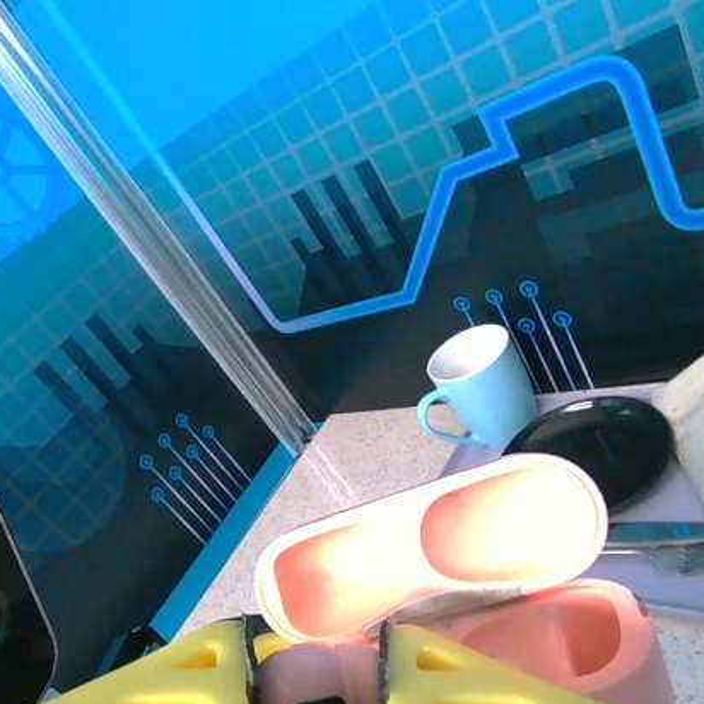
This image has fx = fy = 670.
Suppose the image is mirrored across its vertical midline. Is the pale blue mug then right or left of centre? left
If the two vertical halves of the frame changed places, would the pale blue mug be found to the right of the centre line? no
